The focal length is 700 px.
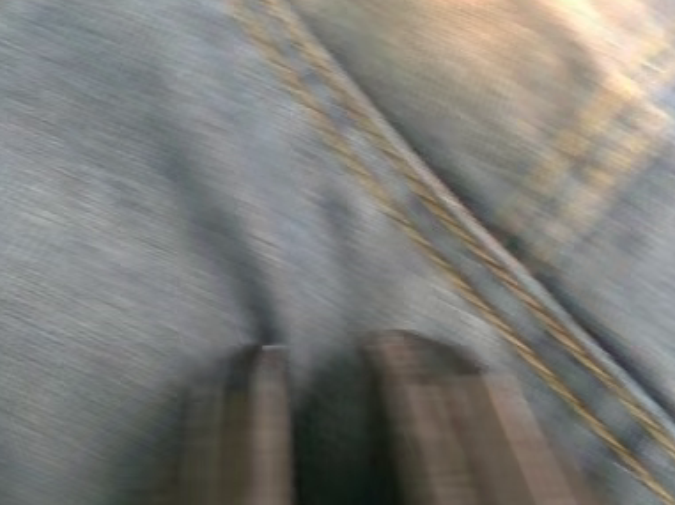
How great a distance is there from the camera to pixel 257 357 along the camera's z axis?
88 millimetres

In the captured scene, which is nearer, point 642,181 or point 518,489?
point 518,489

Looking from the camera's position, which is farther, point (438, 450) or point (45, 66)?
point (45, 66)

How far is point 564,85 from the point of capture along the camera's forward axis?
0.383 feet

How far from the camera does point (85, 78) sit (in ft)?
0.32

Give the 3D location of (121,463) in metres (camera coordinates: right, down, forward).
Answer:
(-0.026, 0.025, 0.079)

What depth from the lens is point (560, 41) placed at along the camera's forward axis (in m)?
0.12

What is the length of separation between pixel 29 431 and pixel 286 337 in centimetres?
3.4

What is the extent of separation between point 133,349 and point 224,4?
57 millimetres

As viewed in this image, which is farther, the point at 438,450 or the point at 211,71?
the point at 211,71

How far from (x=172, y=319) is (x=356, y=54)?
5.3 cm

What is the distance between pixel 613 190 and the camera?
4.39 inches

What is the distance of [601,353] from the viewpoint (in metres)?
0.10

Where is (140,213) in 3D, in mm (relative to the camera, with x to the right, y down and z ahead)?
(-27, -5, 93)

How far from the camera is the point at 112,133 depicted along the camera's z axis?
96mm

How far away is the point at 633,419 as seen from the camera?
0.10 meters

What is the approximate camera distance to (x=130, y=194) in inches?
3.68

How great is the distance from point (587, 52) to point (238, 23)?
0.06 m

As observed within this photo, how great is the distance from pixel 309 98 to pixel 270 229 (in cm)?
2.3

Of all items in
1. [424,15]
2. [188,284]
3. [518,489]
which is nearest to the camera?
[518,489]

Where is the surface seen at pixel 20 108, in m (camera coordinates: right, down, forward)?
(-0.043, -0.019, 0.093)

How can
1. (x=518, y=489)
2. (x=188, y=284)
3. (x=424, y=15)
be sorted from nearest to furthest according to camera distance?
(x=518, y=489), (x=188, y=284), (x=424, y=15)

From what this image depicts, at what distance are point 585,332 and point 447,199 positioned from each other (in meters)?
0.03
